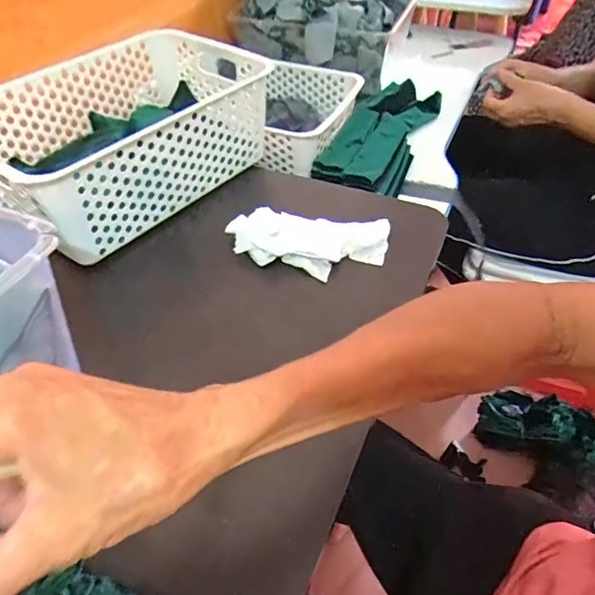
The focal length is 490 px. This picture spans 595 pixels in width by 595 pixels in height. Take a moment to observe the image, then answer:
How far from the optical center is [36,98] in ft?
1.81

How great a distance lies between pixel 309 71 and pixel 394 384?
69.8 cm

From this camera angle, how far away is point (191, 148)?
19.98 inches

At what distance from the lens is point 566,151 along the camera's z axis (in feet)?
2.50

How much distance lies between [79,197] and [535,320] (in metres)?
0.38

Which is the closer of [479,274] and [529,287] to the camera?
[529,287]

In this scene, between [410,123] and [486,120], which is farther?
[410,123]

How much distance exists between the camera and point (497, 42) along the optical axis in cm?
114.7

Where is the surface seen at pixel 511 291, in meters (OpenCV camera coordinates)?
(0.125, -0.003, 0.285)

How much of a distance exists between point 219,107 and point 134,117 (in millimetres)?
170

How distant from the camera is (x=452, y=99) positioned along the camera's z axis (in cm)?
99.1

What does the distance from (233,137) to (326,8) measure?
0.46 metres

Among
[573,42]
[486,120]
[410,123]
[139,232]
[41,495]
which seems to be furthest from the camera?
[573,42]

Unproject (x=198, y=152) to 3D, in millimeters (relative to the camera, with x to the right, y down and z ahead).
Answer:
(-106, -156, 521)

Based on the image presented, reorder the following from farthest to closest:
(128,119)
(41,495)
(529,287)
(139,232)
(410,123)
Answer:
(410,123), (128,119), (139,232), (529,287), (41,495)

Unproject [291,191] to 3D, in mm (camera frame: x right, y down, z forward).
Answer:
(-8, -130, 600)

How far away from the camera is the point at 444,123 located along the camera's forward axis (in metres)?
1.05

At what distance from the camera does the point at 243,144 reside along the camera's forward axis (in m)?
0.58

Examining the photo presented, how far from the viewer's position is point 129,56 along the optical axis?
620 mm

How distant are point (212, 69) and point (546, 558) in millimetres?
644

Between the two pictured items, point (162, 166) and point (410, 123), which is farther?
point (410, 123)

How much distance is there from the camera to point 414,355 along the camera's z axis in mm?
251

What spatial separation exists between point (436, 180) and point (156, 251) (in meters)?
0.89
